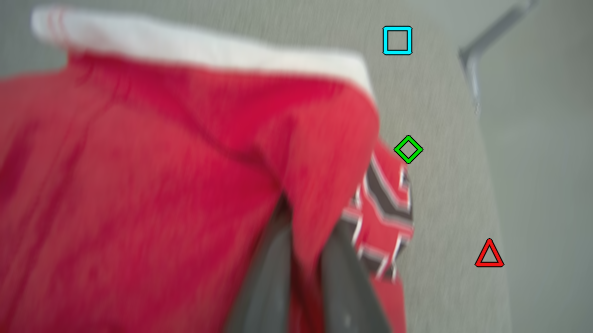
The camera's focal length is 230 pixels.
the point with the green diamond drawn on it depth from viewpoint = 18.7 centimeters
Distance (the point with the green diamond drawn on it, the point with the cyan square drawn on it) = 12.2 centimeters
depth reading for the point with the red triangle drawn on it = 16.7 centimeters
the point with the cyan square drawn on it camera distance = 22.8 centimeters
